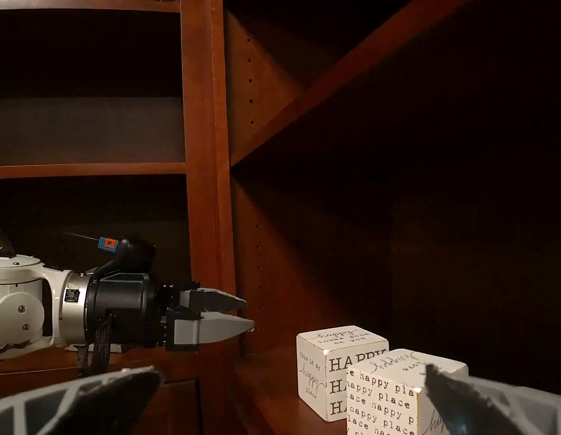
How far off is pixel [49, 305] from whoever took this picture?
Approximately 440 mm.
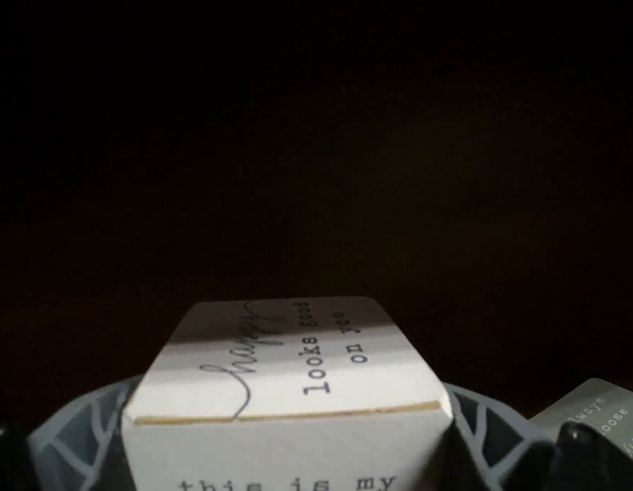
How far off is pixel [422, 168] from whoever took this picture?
Approximately 293 mm.
